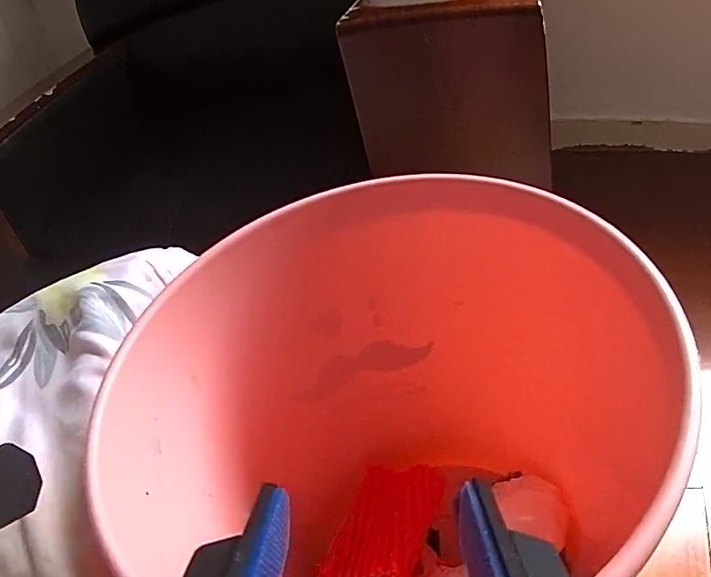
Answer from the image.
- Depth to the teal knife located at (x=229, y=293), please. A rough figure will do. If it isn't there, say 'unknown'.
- unknown
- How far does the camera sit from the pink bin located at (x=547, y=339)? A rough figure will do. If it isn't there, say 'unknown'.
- 0.26 m
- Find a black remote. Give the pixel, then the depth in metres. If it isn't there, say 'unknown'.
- unknown
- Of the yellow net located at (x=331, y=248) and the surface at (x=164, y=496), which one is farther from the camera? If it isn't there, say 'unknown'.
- unknown
